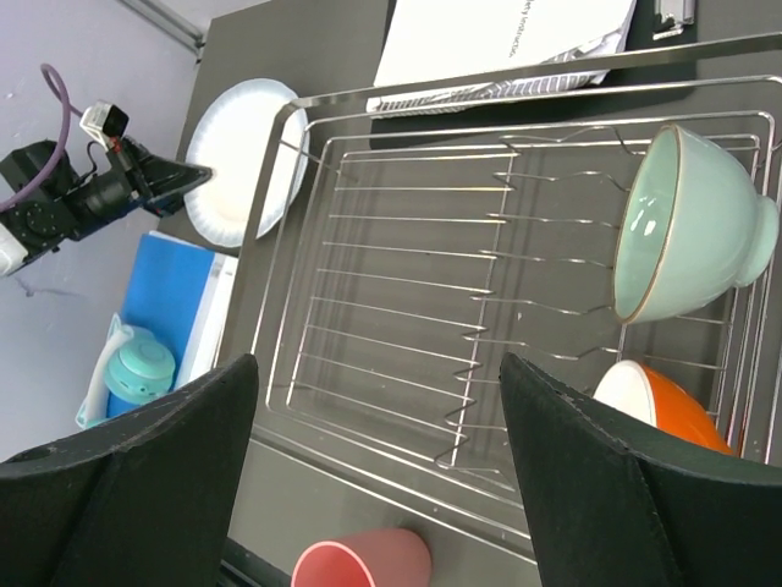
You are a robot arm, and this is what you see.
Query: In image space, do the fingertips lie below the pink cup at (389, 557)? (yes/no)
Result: no
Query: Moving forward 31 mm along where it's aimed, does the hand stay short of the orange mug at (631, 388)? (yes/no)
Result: yes
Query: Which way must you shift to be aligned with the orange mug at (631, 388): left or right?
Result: right
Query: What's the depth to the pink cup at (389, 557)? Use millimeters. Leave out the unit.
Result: 354
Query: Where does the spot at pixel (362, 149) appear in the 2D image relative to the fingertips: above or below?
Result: above
